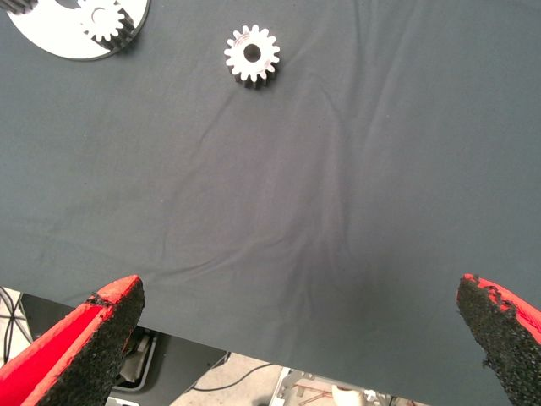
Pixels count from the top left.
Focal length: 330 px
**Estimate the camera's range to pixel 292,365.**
38.0 centimeters.

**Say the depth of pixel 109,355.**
7.8 centimeters.

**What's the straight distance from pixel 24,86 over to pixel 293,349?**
40.4 centimeters.

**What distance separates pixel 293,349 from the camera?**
37.7 centimeters.

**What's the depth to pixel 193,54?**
32.8 centimeters.

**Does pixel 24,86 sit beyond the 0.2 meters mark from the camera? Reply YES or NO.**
YES.

